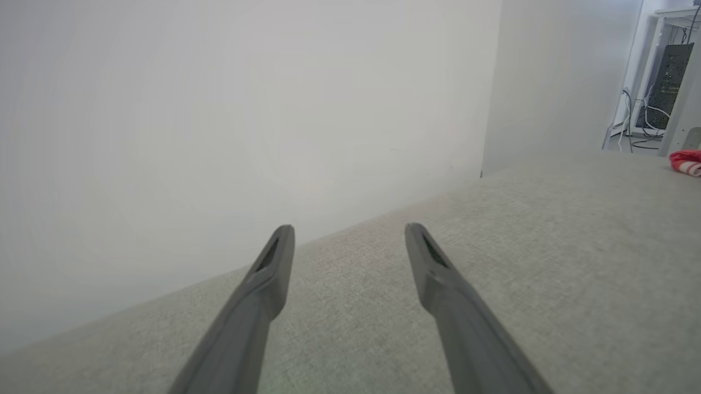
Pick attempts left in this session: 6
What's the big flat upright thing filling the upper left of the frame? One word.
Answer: Wall
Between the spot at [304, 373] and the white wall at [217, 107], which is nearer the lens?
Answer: the spot at [304, 373]
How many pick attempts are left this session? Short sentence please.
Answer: There are 6 pick attempts left.
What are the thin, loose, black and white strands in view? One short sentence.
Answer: They look like cables.
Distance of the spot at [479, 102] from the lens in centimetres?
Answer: about 54.4 centimetres
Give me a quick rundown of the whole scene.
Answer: Two dark gripper fingers reach in from the bottom over a mostly empty, speckled grey surface. Pale walls or panels run behind it. A red and white item sits at the far right, with some cables and dark equipment beyond it.
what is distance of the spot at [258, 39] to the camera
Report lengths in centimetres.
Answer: about 29.7 centimetres
